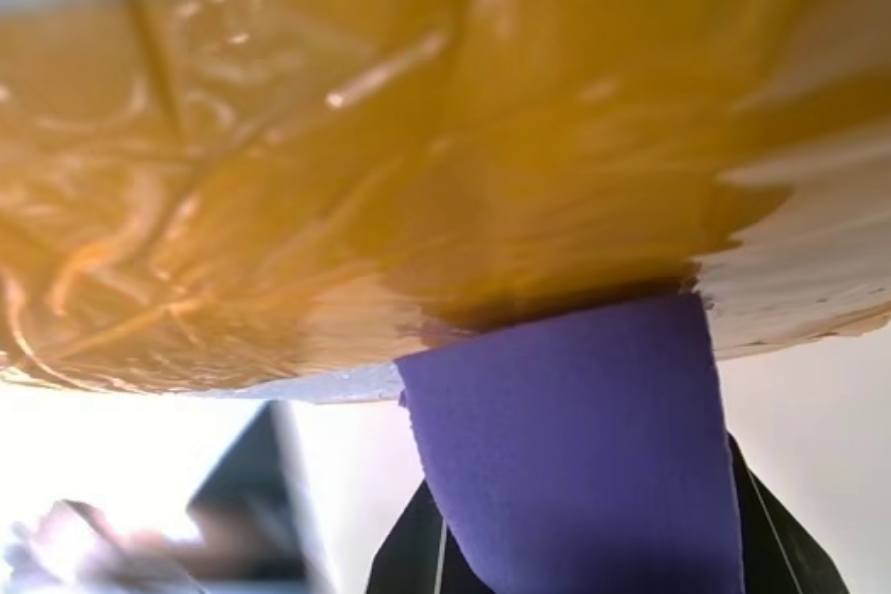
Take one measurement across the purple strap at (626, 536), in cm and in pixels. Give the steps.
True size ≈ 2.4 cm
Opposite edges: (471, 570), (739, 513)
Size in pixels = √((739 - 471)² + (570 - 513)²) = 274 px
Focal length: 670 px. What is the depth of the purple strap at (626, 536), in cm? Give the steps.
Distance = focal length × true size / size in pixels = 670 × 2.4 / 274 = 5.9 cm
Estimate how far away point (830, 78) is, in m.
0.04
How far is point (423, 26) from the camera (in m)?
0.04
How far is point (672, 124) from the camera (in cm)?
4.1
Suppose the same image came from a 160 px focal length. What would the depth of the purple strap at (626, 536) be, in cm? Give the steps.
Distance = focal length × true size / size in pixels = 160 × 2.4 / 274 = 1.4 cm
